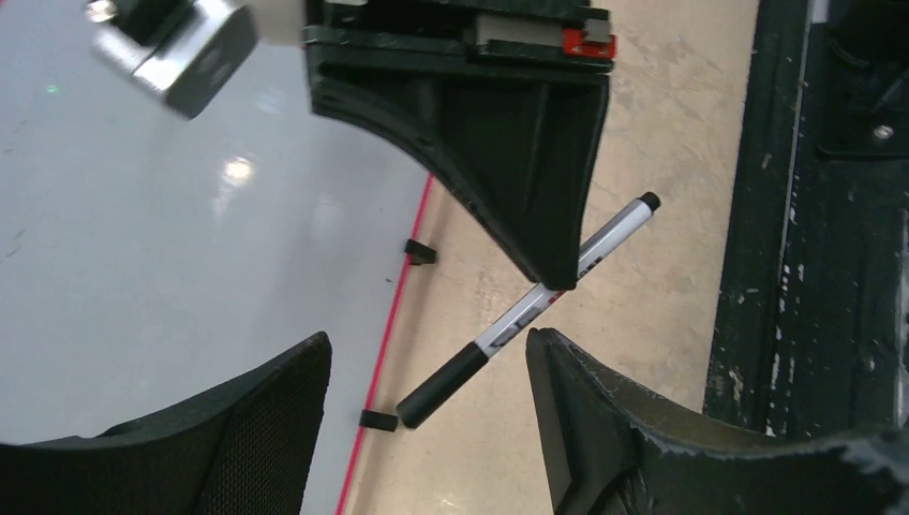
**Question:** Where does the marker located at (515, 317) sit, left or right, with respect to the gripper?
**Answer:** right

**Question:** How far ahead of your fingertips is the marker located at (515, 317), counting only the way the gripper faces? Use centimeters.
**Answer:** 2.6 cm

